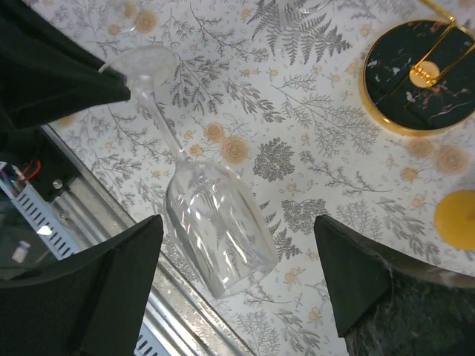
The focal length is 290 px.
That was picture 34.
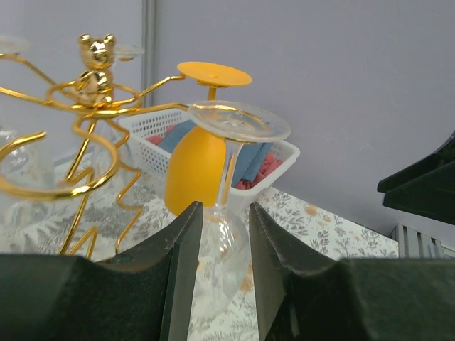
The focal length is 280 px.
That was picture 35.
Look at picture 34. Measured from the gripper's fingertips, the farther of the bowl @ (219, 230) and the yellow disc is the yellow disc.
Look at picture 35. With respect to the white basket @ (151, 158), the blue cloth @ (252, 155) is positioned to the right in the frame.
